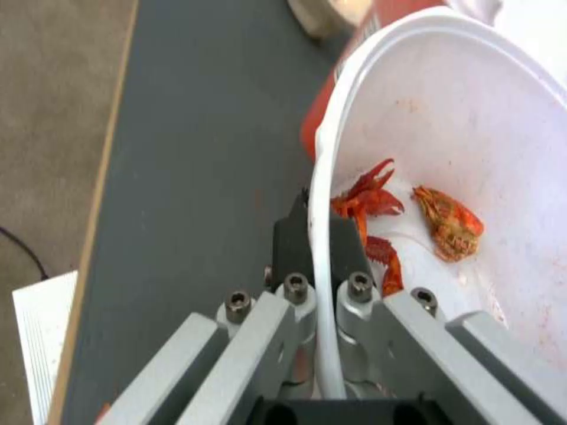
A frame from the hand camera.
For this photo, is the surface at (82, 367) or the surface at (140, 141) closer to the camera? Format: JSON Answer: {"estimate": "surface at (82, 367)"}
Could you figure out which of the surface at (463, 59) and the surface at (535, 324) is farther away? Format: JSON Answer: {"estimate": "surface at (535, 324)"}
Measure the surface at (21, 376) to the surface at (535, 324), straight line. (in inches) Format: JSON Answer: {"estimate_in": 35.7}
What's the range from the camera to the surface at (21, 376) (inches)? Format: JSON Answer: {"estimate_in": 25.1}
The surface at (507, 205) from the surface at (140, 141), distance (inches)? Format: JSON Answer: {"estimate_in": 10.7}
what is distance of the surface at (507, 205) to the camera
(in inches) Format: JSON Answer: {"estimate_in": 7.6}
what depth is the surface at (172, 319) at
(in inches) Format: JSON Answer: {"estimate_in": 7.7}
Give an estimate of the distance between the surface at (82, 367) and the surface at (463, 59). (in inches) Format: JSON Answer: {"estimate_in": 10.0}
